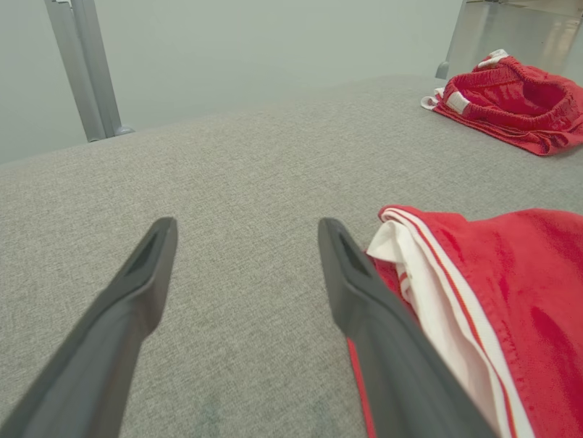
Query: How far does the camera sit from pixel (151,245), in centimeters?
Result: 9.1cm.
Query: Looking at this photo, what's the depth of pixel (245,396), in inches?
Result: The depth is 6.0in.
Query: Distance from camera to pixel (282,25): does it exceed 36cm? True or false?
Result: True
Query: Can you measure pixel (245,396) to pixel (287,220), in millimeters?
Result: approx 117mm
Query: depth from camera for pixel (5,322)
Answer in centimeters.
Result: It's 15.8cm away.
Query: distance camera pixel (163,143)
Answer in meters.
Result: Looks like 0.300m.
